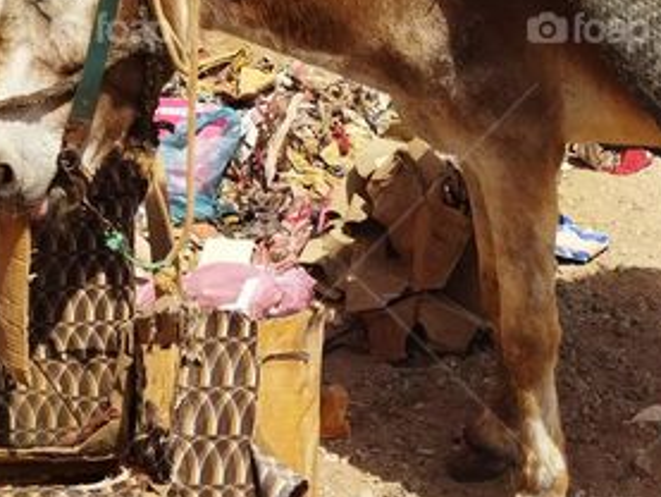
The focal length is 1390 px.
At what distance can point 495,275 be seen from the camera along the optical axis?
14.3 feet

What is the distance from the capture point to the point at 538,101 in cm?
366

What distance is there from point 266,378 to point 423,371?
1.60 m

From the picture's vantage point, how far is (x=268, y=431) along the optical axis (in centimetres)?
355

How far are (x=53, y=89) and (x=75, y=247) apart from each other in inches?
22.1

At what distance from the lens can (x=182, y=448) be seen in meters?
3.23

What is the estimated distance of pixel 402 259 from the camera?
5314 mm

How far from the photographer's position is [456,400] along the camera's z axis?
196 inches

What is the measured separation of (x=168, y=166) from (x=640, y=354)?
211 cm

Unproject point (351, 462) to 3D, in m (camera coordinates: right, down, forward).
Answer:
(0.08, 0.72, 4.66)

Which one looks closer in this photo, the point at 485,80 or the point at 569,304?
the point at 485,80

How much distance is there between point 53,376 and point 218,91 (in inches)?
101

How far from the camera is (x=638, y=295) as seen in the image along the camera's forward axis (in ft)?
17.9

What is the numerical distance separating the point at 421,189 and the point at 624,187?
1.35 metres

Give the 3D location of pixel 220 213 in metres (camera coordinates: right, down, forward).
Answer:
(-0.43, -0.13, 5.74)

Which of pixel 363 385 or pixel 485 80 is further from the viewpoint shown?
pixel 363 385

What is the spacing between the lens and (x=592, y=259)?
5.66 meters

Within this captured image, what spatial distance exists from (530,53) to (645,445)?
1.66 metres

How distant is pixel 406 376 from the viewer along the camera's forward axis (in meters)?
5.10

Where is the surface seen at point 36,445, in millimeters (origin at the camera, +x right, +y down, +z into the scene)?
(-760, 523, 3792)
